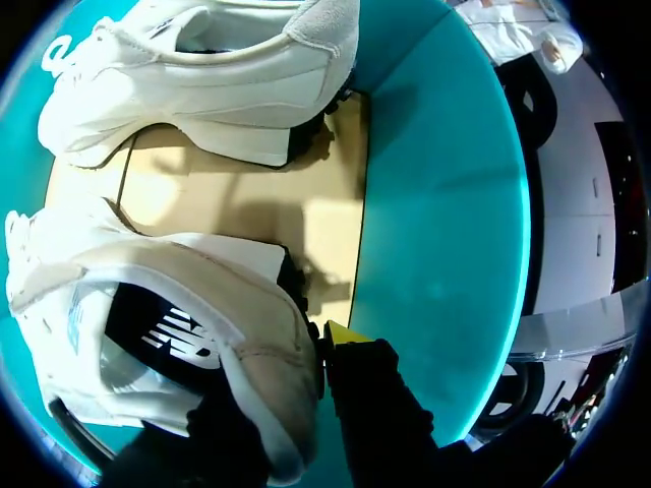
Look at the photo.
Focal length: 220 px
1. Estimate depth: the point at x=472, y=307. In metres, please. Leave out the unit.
0.071
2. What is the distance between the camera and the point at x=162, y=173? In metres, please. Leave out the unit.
0.130
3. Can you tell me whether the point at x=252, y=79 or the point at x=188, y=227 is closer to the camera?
point at x=252, y=79
